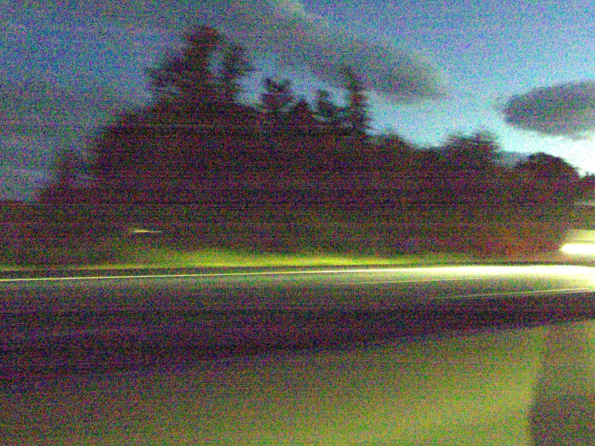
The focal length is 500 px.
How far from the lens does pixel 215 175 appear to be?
4486 cm

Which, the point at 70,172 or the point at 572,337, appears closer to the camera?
the point at 572,337

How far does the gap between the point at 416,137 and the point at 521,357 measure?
7014 cm

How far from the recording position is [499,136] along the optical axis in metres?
67.9

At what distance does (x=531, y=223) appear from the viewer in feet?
142

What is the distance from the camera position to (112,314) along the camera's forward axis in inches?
358

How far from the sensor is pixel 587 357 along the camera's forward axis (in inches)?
151

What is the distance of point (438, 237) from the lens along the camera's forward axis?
34.6 m

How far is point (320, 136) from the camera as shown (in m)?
56.9

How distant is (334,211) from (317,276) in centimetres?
2346

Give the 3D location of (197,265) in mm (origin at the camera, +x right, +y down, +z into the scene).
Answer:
(-4156, 1712, 20916)

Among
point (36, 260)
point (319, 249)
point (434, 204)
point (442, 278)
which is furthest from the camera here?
point (434, 204)

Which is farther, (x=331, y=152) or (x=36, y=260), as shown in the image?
(x=331, y=152)

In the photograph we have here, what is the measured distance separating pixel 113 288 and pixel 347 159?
138 ft

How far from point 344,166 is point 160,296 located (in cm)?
4267

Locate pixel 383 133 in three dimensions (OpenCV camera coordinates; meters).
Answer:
(11.63, -11.60, 67.85)

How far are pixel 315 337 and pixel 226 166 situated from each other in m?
43.6

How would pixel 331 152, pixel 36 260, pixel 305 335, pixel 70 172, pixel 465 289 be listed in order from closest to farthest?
pixel 305 335
pixel 465 289
pixel 36 260
pixel 70 172
pixel 331 152

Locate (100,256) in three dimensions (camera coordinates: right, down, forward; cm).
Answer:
(-880, 145, 2244)

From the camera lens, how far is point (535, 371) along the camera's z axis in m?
3.52

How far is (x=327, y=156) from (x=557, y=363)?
5018cm

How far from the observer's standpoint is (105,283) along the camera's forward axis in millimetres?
13866
